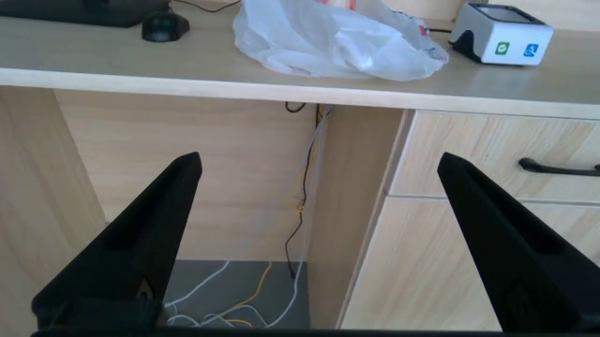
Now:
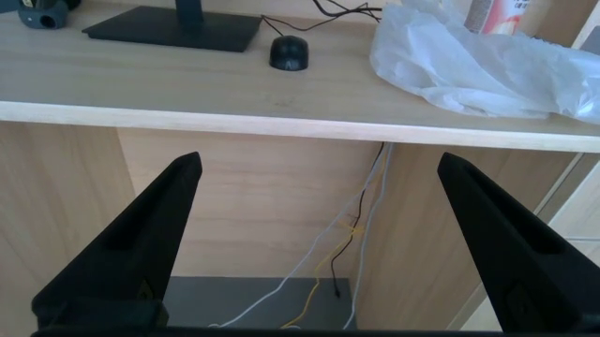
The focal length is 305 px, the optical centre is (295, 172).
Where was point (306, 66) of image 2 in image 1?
[175, 38]
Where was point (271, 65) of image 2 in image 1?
[142, 37]
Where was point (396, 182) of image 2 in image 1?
[325, 161]
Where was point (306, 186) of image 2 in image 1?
[248, 168]
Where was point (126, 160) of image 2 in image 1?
[74, 141]
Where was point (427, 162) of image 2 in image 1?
[339, 138]
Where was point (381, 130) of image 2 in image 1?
[204, 87]
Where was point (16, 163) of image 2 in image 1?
out of view
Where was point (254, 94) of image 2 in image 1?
[103, 58]
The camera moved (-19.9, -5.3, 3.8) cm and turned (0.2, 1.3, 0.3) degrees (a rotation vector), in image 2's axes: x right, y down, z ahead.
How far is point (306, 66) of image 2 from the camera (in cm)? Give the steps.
Same point in image 1: (175, 38)
Lens distortion: small
Corrected for the turn = (175, 38) rotated by (-0.2, -1.3, -0.3) degrees = (166, 39)
Shift in x = 166 - 306 = -140 px
Pixels from centre = 166 - 295 = -129 px
Depth = (focal length · move right - pixels from centre · move ahead) / shift = (305 · (-19.9) - (-129) · 3.8) / (-140) = (-6069.5 - (-490.2)) / (-140) = -5579.3 / (-140) = 39.9 cm
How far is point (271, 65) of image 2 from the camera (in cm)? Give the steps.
Same point in image 1: (142, 37)
Lens distortion: small
Corrected for the turn = (142, 37) rotated by (-0.2, -1.3, -0.3) degrees = (133, 38)
Shift in x = 133 - 271 = -138 px
Pixels from centre = 133 - 295 = -162 px
Depth = (focal length · move right - pixels from centre · move ahead) / shift = (305 · (-19.9) - (-162) · 3.8) / (-138) = (-6069.5 - (-615.6)) / (-138) = -5453.9 / (-138) = 39.5 cm
